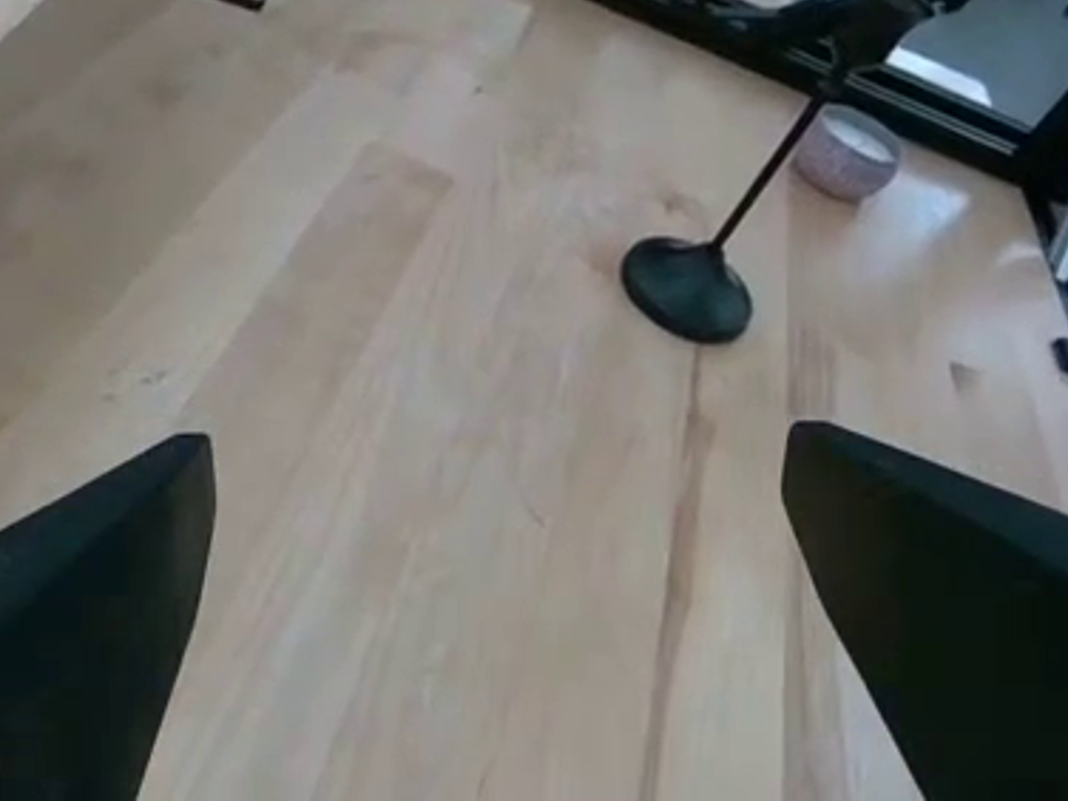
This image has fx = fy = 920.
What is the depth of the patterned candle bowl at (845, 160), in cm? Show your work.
Actual size ≈ 6.0 cm
Edges: (805, 134), (894, 178)
Size in the image = √((894 - 805)² + (178 - 134)²) = 99 px
Distance = focal length × actual size / size in the image = 920 × 6.0 / 99 = 55.8 cm
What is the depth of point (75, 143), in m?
0.415
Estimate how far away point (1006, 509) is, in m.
0.080
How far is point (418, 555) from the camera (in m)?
0.319
